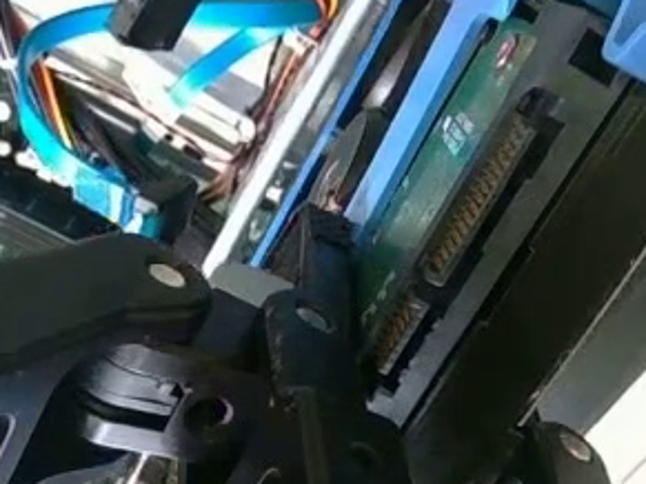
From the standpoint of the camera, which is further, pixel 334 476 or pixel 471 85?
pixel 471 85

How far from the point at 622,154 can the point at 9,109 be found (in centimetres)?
29.2

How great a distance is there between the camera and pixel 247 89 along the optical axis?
0.34 m

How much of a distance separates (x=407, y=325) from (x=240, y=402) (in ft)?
0.09

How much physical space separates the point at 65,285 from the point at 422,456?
0.06m

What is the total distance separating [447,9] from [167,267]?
0.245ft

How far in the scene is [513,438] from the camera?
0.402ft

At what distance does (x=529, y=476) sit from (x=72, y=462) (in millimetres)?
60

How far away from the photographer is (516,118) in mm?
112

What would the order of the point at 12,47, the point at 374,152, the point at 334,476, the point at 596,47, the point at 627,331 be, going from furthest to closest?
the point at 12,47, the point at 627,331, the point at 374,152, the point at 596,47, the point at 334,476

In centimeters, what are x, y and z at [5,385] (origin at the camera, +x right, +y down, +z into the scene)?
(-3.1, 1.4, 8.4)

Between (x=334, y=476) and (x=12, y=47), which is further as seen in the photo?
(x=12, y=47)

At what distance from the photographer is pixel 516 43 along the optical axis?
122 mm

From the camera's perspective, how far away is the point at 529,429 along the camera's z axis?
0.406 ft

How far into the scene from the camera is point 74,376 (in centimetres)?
10.0

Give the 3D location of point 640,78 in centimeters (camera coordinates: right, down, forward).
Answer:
(3.6, -1.8, 10.3)

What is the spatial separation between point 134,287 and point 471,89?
58 millimetres

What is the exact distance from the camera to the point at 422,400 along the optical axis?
121 millimetres

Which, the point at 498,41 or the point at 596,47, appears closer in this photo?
the point at 596,47

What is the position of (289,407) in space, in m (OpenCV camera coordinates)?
(-0.004, 0.018, 0.097)

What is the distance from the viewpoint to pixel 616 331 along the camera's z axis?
209mm

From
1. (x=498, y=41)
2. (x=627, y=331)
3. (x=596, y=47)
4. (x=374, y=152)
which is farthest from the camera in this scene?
(x=627, y=331)

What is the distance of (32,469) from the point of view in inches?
3.82
